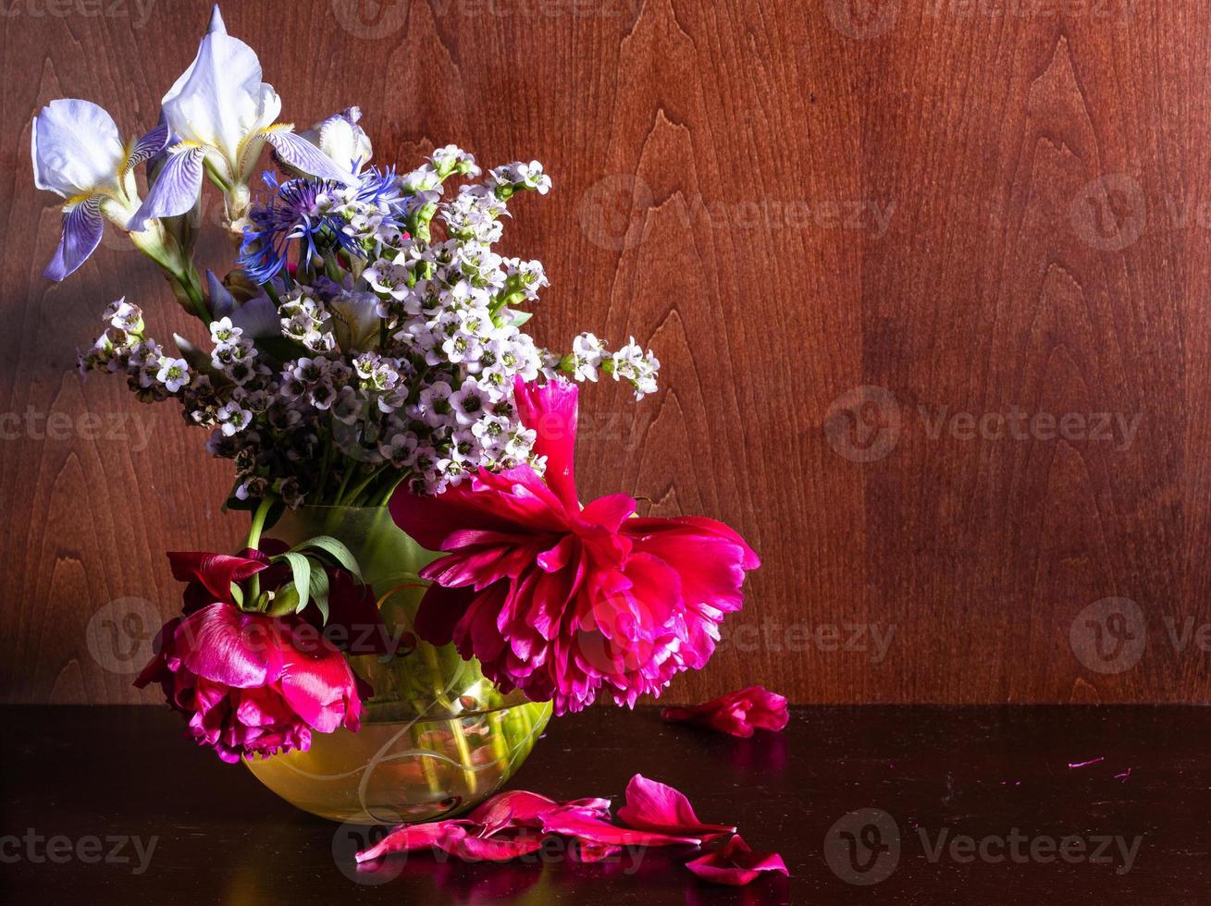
Set the gripper width for the pink peony flower @ (569, 575): how wide is it?
Answer:
0.163 m
Measure the peony petal @ (478, 509) for me, longest side.
Answer:
0.078 m
The green stem @ (257, 544) — how wide is it in reality?
Answer:
0.007 m
Can you estimate how wide the round glass vase @ (410, 703) actually is?
Answer:
0.152 m
